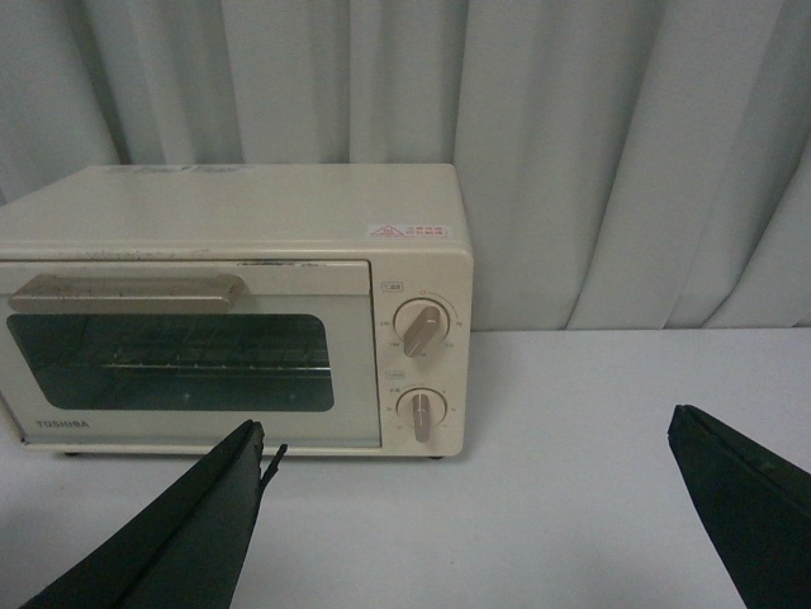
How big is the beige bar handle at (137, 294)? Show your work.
Actual span ≈ 13.3 cm
Endpoints: (14, 294), (238, 294)
Span in the image = 238 - 14 = 224 px
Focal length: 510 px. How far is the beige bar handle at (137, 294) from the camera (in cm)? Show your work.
Distance from the camera = focal length × actual span / span in the image = 510 × 13.3 / 224 = 30.3 cm
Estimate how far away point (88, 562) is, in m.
0.064
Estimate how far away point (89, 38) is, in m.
0.439
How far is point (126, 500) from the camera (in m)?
0.390
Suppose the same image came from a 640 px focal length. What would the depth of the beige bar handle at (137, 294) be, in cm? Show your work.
Distance from the camera = focal length × actual span / span in the image = 640 × 13.3 / 224 = 38.0 cm
